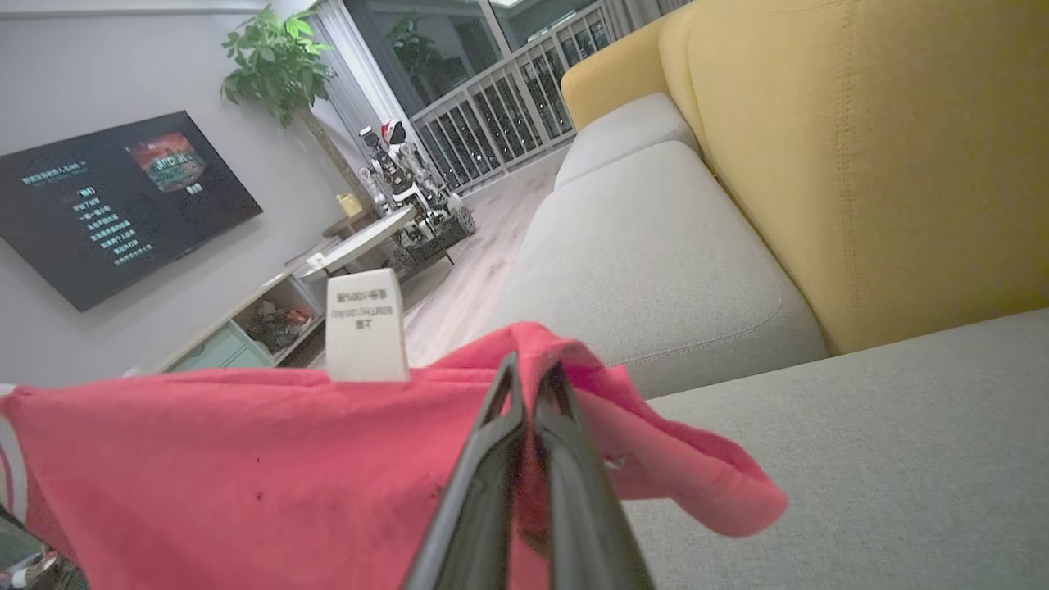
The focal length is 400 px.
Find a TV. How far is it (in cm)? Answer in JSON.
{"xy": [124, 204], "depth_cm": 206.7}
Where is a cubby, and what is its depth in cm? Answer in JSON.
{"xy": [274, 324], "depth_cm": 259.6}
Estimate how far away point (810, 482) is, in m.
0.294
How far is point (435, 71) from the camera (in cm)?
388.0
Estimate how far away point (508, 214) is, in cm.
319.9
